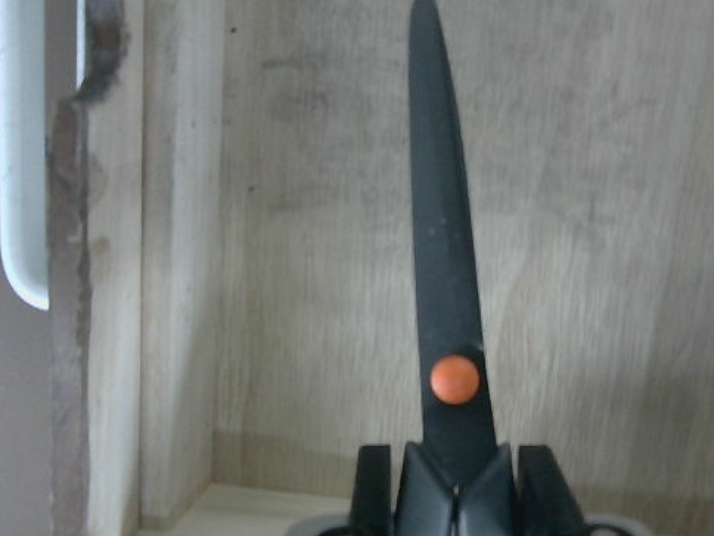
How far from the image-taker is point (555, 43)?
0.703 ft

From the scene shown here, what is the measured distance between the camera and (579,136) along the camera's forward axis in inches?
8.53

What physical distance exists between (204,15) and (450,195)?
0.386 ft

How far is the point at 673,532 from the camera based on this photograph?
0.766 feet

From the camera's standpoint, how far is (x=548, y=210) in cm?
22.1

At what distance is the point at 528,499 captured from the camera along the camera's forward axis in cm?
12.9

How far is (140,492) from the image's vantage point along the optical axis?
22.4 centimetres

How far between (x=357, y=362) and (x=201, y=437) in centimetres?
6.2

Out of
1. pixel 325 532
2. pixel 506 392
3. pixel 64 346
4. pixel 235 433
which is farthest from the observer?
pixel 235 433

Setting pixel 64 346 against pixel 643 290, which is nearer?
pixel 64 346

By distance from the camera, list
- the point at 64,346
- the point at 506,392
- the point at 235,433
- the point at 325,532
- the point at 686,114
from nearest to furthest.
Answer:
the point at 325,532
the point at 64,346
the point at 686,114
the point at 506,392
the point at 235,433

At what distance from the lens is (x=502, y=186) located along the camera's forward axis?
223 millimetres

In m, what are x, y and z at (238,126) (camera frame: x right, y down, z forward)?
(-0.040, -0.047, 0.236)

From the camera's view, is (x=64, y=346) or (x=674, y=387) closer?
(x=64, y=346)

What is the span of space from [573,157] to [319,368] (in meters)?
0.112

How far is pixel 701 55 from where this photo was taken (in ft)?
0.684

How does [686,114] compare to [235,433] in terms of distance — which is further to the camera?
[235,433]

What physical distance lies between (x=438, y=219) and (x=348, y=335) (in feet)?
0.346

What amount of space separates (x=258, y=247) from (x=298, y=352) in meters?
0.039

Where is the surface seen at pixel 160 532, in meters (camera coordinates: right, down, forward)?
(-0.063, 0.085, 0.225)

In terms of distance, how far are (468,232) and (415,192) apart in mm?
14

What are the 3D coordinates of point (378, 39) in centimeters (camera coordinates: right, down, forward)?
(0.7, -7.4, 22.4)

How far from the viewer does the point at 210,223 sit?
234 millimetres
